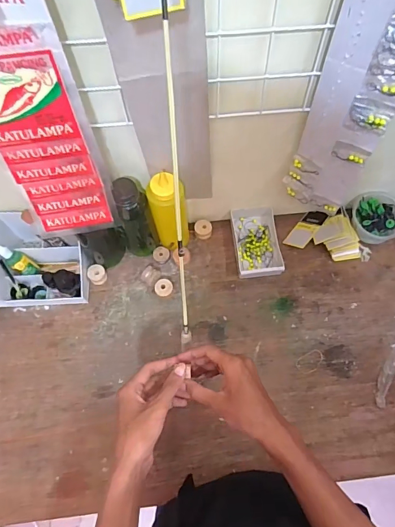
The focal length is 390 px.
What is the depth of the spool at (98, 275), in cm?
73.6
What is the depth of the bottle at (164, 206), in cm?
67.9
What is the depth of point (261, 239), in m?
0.738
